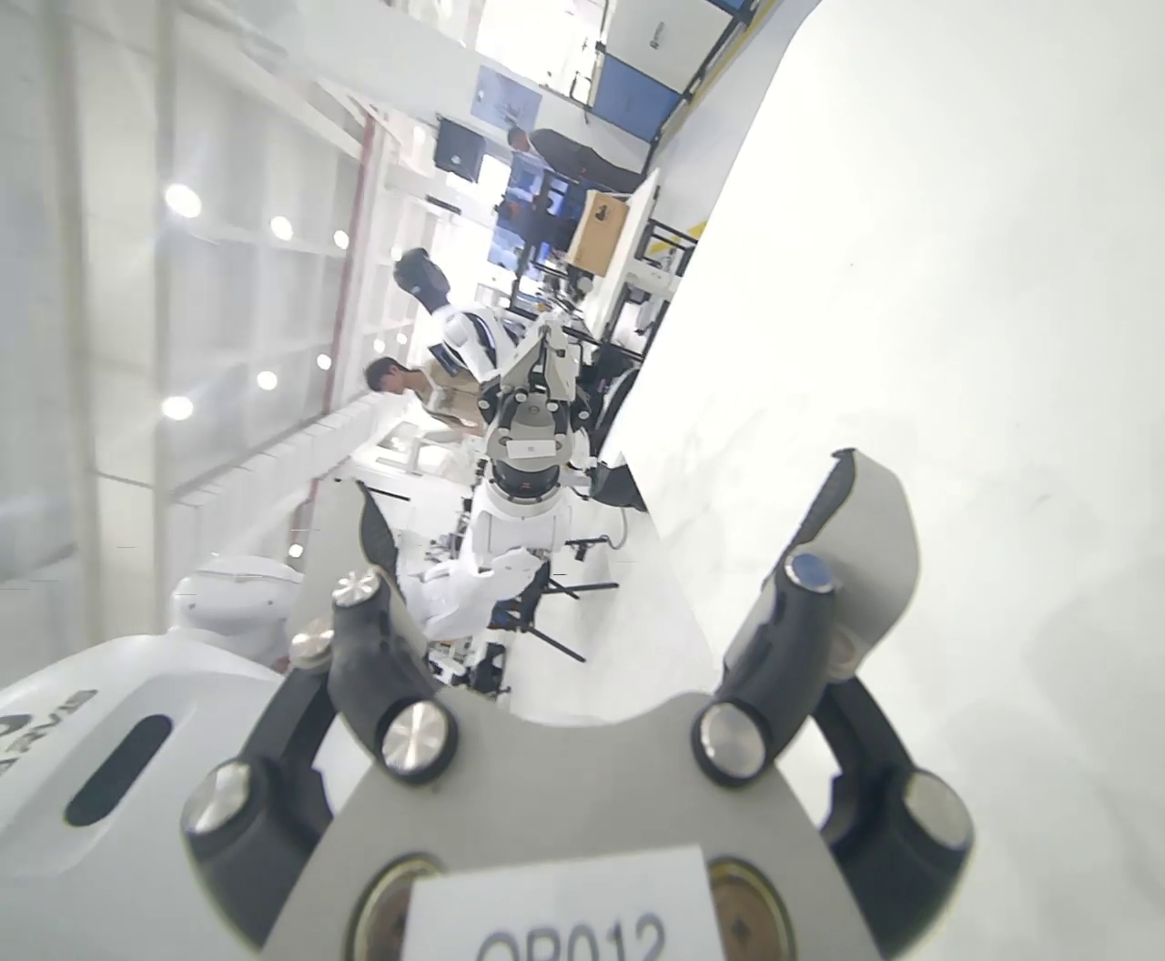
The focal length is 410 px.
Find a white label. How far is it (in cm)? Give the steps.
Position in the image: (644, 905)
Opposite edges: (410, 903), (712, 903)
Size in pixels = 712 − 410 = 302 px
Actual size ≈ 3.2 cm
Distance = focal length × actual size / size in pixels = 410 × 3.2 / 302 = 4.3 cm
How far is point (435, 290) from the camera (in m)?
1.563
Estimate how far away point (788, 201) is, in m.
0.379
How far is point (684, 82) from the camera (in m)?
3.642
